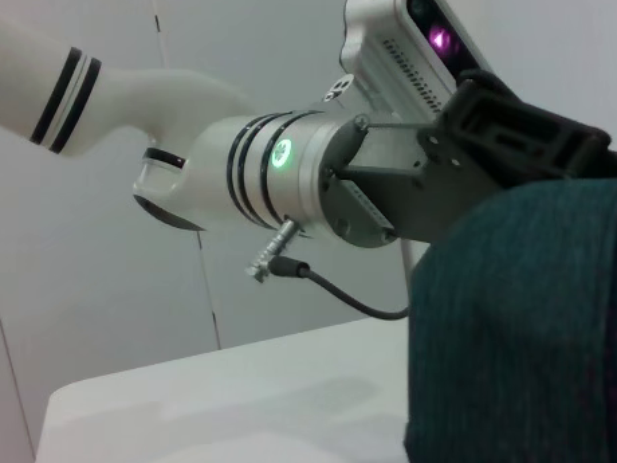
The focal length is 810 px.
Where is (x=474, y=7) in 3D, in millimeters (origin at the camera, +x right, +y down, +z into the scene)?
(202, -273, 1003)

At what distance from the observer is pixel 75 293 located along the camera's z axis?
144.5cm

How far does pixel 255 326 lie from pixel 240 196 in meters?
1.13

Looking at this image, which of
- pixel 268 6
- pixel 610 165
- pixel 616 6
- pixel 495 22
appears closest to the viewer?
pixel 610 165

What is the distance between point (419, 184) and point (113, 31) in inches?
46.34

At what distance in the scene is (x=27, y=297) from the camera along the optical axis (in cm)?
143.3

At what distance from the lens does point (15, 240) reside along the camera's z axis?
4.649 feet

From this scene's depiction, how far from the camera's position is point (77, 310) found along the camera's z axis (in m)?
1.45

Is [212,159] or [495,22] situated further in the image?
[495,22]

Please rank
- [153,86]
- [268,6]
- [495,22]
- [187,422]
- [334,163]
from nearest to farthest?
[334,163] → [153,86] → [187,422] → [495,22] → [268,6]

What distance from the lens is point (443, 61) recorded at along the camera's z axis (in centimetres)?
37.4

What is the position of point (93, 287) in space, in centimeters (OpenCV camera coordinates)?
(-38.4, 10.1, 144.8)

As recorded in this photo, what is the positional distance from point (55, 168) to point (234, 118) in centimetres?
106.1

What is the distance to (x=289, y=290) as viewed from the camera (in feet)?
4.89

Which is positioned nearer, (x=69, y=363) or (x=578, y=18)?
(x=578, y=18)

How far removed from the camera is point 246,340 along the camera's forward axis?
4.926 ft

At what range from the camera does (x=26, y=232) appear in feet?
4.65

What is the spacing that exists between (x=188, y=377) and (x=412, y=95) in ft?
1.17

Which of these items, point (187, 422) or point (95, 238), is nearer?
point (187, 422)

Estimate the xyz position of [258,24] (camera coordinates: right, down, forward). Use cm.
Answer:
(-8.5, -34.9, 138.7)

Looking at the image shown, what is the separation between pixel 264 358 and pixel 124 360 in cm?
86.8

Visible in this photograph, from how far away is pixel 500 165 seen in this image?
0.857 feet

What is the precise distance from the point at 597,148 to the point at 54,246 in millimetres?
1299
